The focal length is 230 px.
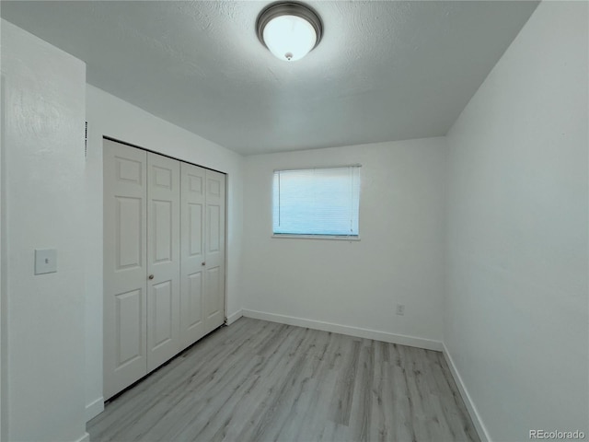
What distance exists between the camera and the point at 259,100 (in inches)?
69.9

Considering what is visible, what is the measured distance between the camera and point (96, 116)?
1.62 meters

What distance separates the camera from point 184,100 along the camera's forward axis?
1.79 meters

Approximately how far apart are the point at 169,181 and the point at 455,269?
2793 millimetres

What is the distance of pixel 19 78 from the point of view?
1.14m

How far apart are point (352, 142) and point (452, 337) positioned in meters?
2.24

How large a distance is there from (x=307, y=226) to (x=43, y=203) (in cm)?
238

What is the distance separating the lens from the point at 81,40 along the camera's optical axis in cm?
121

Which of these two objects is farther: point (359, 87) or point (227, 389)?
point (227, 389)

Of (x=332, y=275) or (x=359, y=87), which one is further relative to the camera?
(x=332, y=275)

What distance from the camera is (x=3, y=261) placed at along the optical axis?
43.0 inches

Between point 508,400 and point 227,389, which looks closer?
point 508,400

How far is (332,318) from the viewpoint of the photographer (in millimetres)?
2963

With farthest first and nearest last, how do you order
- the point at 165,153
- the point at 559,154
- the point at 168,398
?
1. the point at 165,153
2. the point at 168,398
3. the point at 559,154

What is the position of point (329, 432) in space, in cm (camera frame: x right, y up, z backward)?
(23, -140, -155)

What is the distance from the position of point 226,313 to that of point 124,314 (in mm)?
1398

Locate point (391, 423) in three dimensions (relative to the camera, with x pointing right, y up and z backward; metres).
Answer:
(0.68, -1.41, -1.62)

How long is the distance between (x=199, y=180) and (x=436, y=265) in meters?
2.79

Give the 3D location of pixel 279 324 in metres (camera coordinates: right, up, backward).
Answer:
(-0.21, -1.40, -3.16)

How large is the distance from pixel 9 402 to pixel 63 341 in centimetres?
29

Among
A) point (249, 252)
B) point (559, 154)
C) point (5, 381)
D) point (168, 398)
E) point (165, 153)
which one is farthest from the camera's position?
point (249, 252)

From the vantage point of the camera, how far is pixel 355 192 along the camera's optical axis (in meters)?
2.86

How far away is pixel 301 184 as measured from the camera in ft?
10.2
